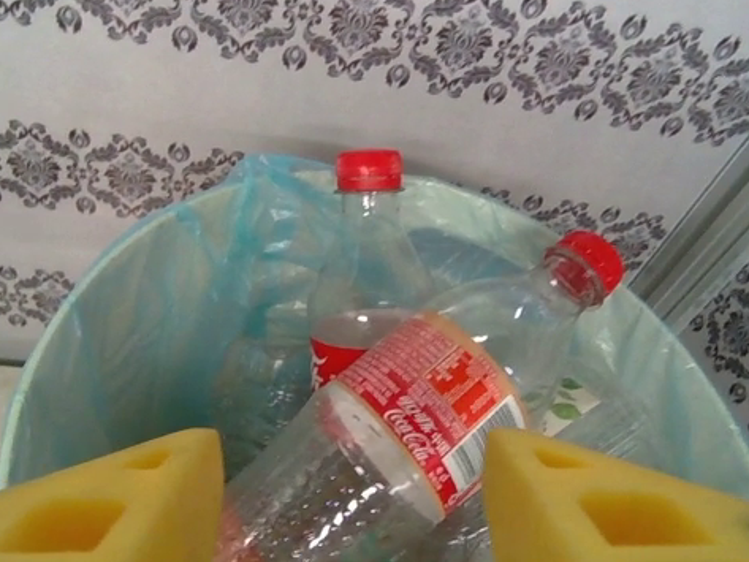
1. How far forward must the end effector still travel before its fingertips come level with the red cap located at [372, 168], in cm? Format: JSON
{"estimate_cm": 18.5}
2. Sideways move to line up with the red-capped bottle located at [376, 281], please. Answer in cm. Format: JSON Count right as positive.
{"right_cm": 1.4}
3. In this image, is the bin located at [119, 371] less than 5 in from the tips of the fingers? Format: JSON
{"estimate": false}
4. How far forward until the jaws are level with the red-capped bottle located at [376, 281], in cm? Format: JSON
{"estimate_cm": 21.1}
